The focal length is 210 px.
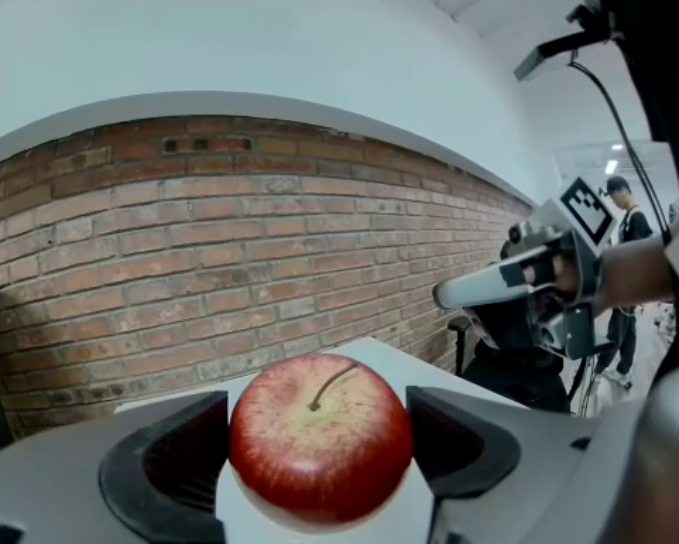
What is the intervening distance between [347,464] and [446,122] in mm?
1051

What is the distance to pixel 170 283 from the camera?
40.5 cm

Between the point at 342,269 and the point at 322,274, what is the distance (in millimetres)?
70

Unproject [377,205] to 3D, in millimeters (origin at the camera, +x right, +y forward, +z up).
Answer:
(132, 726, 229)

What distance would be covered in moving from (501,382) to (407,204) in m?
0.933

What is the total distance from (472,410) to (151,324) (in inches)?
22.92

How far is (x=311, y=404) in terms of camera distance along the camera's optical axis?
7.5 centimetres

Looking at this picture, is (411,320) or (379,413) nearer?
(379,413)

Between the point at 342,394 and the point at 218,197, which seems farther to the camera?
the point at 218,197

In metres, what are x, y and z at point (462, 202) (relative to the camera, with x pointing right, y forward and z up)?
(0.651, 1.052, 0.375)

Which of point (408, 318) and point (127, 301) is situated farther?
point (408, 318)

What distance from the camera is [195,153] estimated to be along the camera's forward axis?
16.60 inches

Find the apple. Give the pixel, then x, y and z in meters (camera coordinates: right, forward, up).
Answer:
(319, 435), at (-0.006, 0.064, -0.059)

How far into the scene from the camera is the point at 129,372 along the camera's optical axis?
337mm

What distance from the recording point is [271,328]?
542 mm

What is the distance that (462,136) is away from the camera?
80.4 centimetres

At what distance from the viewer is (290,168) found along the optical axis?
556 mm

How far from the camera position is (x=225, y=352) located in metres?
0.473
